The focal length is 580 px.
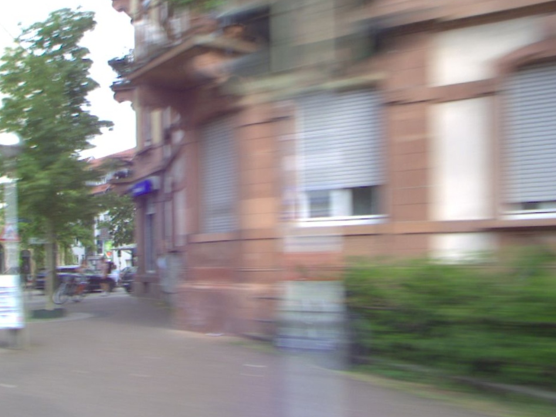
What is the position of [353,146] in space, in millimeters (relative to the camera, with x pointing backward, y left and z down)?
(-9271, -1144, -909)

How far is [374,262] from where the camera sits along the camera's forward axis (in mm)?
7432

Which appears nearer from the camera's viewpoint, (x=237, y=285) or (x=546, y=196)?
(x=546, y=196)

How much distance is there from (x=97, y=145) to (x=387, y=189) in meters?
9.09

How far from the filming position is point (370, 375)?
6687 millimetres

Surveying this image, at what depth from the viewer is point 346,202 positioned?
9.56m

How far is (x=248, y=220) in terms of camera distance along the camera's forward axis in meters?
9.60

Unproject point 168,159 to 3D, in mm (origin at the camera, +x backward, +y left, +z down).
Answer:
(-20336, 3923, -1674)

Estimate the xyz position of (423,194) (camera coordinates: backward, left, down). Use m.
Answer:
(-8.64, -2.06, -0.18)

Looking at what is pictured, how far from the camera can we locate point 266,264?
30.9ft

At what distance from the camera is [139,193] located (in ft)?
69.4

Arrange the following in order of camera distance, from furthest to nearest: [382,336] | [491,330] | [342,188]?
1. [342,188]
2. [382,336]
3. [491,330]

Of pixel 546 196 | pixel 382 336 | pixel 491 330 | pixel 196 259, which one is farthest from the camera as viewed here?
pixel 196 259

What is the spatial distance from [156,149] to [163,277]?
5568 mm

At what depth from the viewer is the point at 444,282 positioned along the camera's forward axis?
6038 mm

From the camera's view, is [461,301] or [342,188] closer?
[461,301]

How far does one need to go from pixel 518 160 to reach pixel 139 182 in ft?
49.8

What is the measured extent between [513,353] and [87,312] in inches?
481

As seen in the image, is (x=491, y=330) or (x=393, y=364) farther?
(x=393, y=364)

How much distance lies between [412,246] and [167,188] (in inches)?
519

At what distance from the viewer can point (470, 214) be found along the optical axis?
8583 mm

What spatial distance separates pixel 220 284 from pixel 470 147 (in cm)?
444

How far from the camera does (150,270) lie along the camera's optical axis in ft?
72.3
